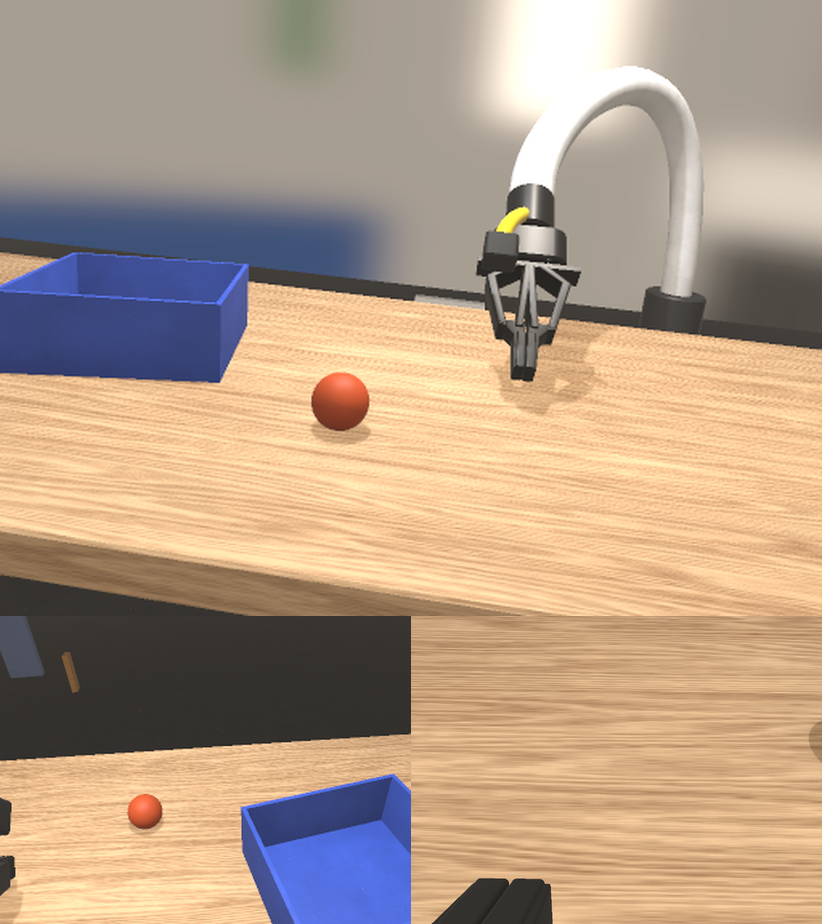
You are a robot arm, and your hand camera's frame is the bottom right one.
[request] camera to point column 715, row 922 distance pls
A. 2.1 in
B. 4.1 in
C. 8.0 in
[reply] B
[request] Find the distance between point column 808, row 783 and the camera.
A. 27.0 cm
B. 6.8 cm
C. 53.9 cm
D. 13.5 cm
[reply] D
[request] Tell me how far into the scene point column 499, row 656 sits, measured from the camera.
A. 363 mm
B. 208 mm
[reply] B
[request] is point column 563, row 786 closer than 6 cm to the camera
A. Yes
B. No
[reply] B
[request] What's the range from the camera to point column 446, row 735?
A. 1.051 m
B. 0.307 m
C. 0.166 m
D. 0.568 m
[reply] C
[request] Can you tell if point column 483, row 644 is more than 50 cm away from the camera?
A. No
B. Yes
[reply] A
